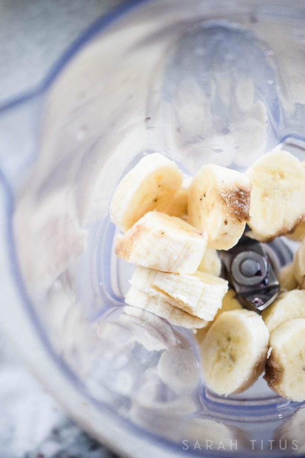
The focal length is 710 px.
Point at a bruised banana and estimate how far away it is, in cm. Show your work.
Position in the image: (162, 244)
Endpoints: (116, 239), (205, 248)
Size in the image = sqrt((205 - 116)^2 + (248 - 239)^2) = 89 px
Real size: about 3.0 cm
Distance = focal length * real size / size in the image = 710 * 3.0 / 89 = 23.9 cm
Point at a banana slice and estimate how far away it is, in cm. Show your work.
Position in the image: (184, 290)
Endpoints: (131, 278), (221, 300)
Size in the image = sqrt((221 - 131)^2 + (300 - 278)^2) = 93 px
Real size: about 3.1 cm
Distance = focal length * real size / size in the image = 710 * 3.1 / 93 = 23.7 cm
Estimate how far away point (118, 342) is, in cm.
24.6
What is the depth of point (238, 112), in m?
0.277
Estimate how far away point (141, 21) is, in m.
0.276
